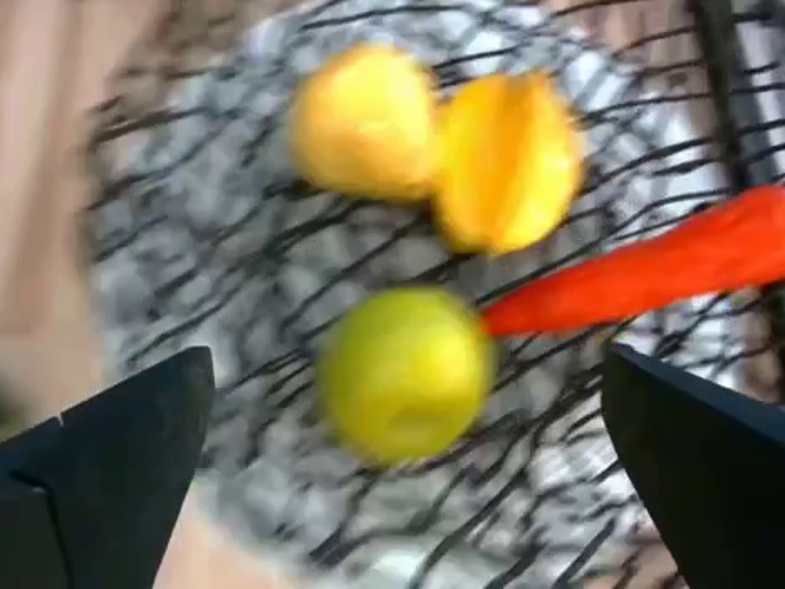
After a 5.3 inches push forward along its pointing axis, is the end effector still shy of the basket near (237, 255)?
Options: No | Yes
Yes

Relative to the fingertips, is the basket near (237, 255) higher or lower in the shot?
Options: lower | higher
higher

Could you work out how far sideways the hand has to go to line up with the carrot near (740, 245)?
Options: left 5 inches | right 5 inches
right 5 inches

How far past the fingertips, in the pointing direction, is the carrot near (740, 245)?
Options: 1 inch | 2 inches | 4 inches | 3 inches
4 inches

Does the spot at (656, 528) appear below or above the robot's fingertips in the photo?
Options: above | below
below

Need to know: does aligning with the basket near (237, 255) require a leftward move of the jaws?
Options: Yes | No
Yes

